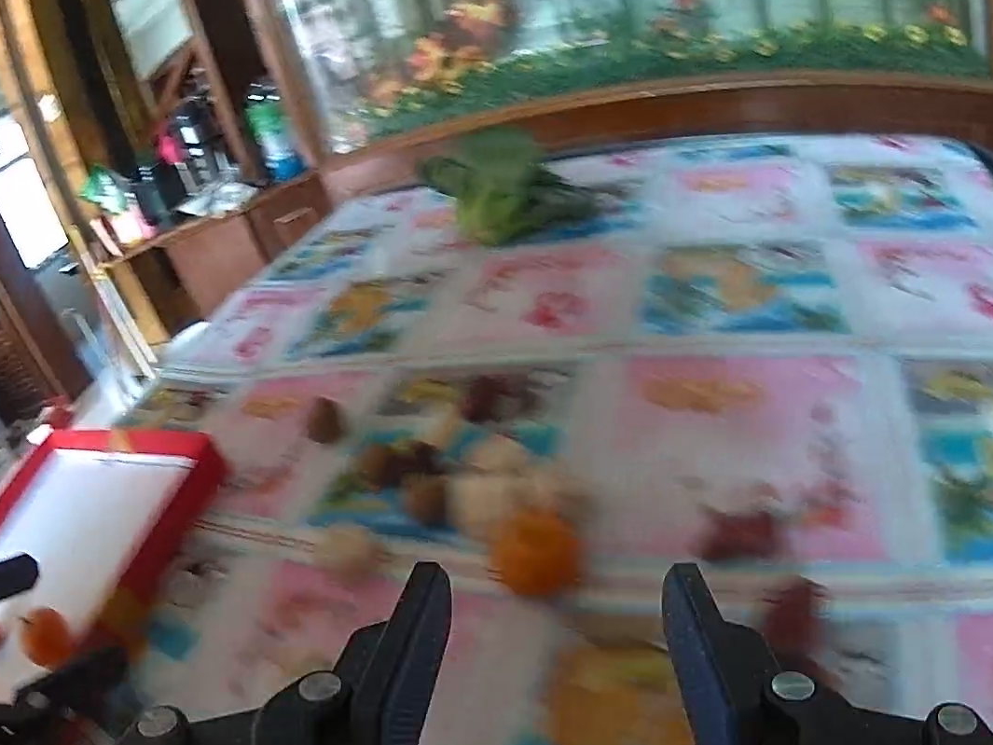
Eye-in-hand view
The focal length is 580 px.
Wider than 2 cm? I mean the loose orange located at x=533, y=544. Write 1 for yes and 0 for no.
Answer: 1
